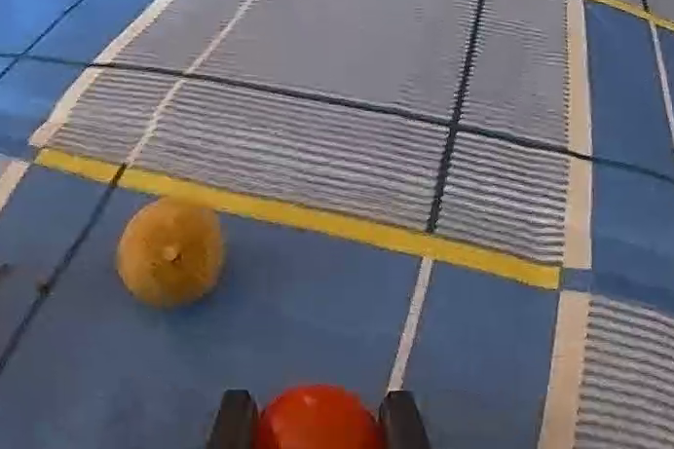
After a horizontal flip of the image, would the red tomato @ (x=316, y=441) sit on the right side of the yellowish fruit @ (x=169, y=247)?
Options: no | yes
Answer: no
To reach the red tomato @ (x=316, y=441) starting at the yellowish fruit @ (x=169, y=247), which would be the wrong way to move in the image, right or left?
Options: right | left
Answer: left
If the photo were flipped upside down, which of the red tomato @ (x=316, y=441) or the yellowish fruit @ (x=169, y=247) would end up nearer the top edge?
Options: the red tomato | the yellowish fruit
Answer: the red tomato
